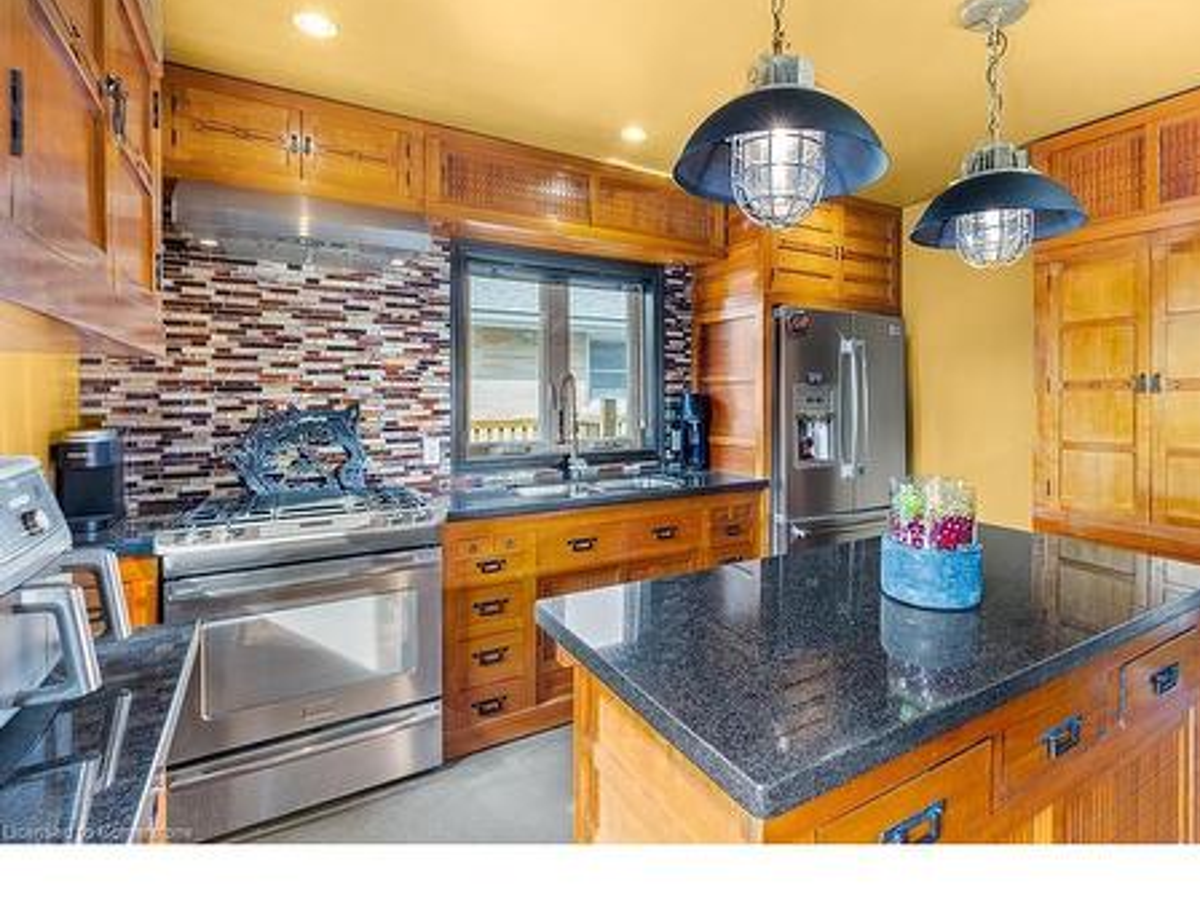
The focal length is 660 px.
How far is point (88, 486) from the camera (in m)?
1.979
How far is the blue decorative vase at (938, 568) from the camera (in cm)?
138.2
